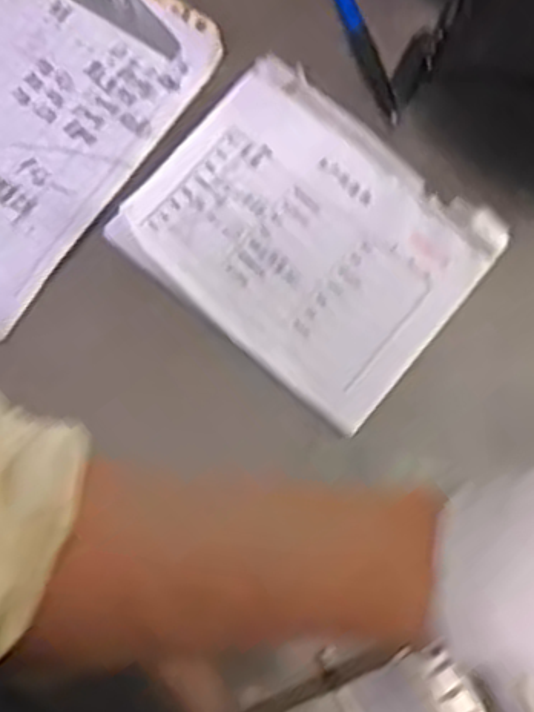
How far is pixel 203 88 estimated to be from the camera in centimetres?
61.8

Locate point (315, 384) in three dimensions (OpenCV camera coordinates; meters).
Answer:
(0.026, 0.015, 0.586)

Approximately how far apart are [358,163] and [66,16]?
0.614 ft

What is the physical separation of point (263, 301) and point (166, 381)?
69 mm

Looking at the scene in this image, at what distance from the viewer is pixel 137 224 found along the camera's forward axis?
598 mm

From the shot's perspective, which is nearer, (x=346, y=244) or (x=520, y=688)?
(x=520, y=688)

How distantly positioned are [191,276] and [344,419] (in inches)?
4.51

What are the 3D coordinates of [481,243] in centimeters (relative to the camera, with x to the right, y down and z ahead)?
(11.7, -6.2, 60.1)

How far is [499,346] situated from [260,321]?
5.11 inches

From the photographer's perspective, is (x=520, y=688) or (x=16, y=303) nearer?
(x=520, y=688)

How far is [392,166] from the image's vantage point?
620 millimetres

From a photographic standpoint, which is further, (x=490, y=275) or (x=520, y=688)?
(x=490, y=275)

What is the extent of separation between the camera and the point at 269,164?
612mm

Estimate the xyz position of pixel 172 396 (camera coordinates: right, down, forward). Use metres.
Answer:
(-0.051, 0.022, 0.585)

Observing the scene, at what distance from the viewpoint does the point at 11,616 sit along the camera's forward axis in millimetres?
363

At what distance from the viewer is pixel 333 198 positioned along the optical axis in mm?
611

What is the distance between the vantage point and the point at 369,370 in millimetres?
585

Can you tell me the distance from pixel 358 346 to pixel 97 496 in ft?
0.749

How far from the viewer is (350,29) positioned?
2.094 ft

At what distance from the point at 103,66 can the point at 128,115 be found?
0.110ft

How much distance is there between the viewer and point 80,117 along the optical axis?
61.3cm
